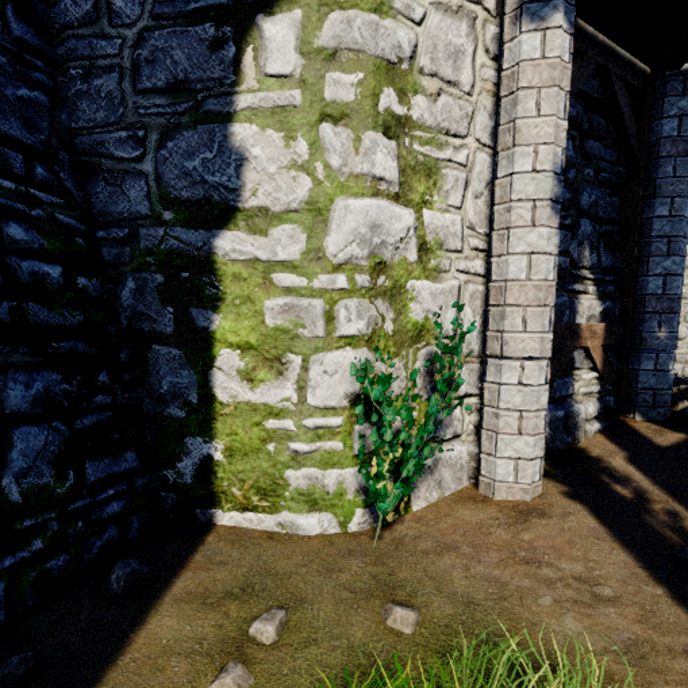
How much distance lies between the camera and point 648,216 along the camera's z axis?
5.98 m

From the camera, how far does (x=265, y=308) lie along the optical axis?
374 centimetres

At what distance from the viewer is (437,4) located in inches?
159

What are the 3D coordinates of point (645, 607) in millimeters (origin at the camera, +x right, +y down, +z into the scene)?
(1989, 1755, 2893)

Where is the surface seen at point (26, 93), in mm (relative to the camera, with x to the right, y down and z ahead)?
(-2683, -2096, 3614)

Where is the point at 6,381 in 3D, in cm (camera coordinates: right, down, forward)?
(-232, 26, 282)

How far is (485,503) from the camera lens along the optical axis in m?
4.32

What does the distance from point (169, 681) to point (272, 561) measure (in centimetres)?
123

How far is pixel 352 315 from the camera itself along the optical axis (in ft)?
12.3

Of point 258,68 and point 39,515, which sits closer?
point 39,515

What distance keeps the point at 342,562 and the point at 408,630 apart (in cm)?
85

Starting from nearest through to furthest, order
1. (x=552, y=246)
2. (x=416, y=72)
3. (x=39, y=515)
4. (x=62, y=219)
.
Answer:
(x=39, y=515)
(x=62, y=219)
(x=416, y=72)
(x=552, y=246)

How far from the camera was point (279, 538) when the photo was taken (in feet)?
12.1

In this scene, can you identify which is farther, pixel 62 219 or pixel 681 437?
pixel 681 437

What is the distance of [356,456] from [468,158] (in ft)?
10.1

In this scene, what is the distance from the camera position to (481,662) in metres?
2.40

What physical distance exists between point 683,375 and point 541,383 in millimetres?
11255

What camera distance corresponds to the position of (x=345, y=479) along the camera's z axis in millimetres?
3825

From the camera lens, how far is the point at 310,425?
3729 mm

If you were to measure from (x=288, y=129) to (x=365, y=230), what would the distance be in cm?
103

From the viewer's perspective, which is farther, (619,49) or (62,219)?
(619,49)

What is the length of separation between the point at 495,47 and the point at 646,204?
3071mm

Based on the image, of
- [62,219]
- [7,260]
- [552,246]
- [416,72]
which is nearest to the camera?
[7,260]
